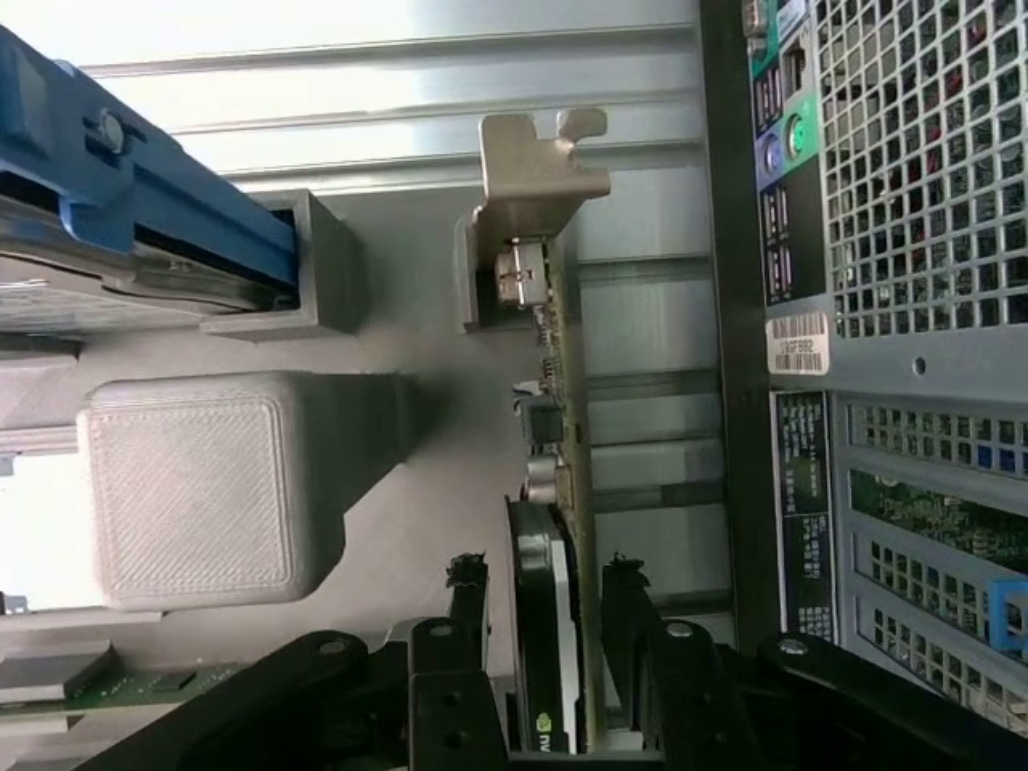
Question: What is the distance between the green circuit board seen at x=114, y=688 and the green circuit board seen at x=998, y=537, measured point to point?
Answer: 252 millimetres

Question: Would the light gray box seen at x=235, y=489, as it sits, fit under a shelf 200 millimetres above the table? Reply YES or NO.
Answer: YES

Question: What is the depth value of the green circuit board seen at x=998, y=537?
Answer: 141 millimetres

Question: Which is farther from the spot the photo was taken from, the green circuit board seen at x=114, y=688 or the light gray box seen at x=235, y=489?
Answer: the green circuit board

